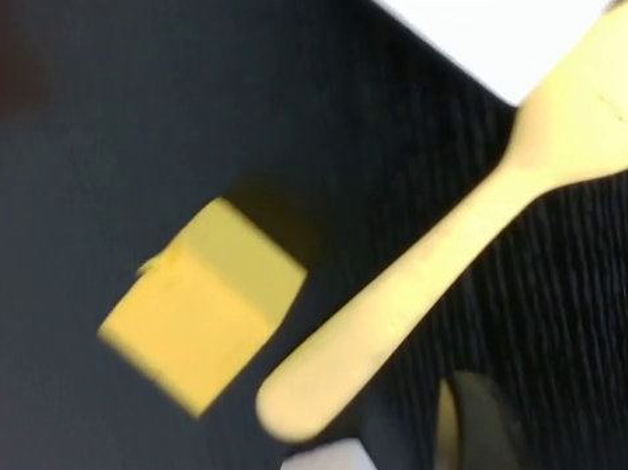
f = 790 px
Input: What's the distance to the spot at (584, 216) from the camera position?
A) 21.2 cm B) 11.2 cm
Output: A) 21.2 cm
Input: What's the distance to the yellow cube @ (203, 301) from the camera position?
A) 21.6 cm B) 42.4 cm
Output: A) 21.6 cm
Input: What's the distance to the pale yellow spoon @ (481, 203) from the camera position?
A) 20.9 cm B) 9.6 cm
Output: A) 20.9 cm
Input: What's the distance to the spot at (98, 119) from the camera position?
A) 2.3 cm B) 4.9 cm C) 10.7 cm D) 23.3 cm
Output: D) 23.3 cm
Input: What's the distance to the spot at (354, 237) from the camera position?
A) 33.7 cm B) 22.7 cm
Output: B) 22.7 cm
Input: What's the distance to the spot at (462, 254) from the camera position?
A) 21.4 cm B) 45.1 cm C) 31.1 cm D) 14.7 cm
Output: A) 21.4 cm
